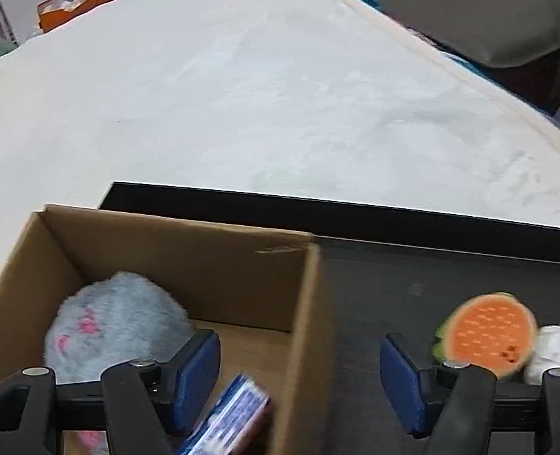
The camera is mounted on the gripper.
[request] How far does the point at column 506, row 312 lie from the point of view of this shot? Answer in a sentence.
[reply] It's roughly 250 mm from the lens.
[request] Is the camera more than 1000 mm away from the point at column 374, row 109?
[reply] No
[request] How far are the point at column 415, row 12 and the point at column 512, row 117 from each other? Answer in a sentence.
[reply] They're about 287 mm apart.
[request] Please estimate how far the point at column 506, row 312 lies from the point at column 534, row 19. Answer in a sentence.
[reply] It's about 507 mm.
[request] is the point at column 512, row 117 closer than 720 mm to the camera
[reply] Yes
[request] The point at column 534, row 19 — depth? Answer in a sentence.
[reply] The point at column 534, row 19 sits about 559 mm away.
[request] Identify whichever of the point at column 415, row 12 and the point at column 19, row 16 lies farther from the camera. Answer in a sentence.
[reply] I'd go with the point at column 19, row 16.
[request] Tell me how far into the scene the point at column 462, row 114 sits, measured from the camera. Answer in a sentence.
[reply] It's about 389 mm away.
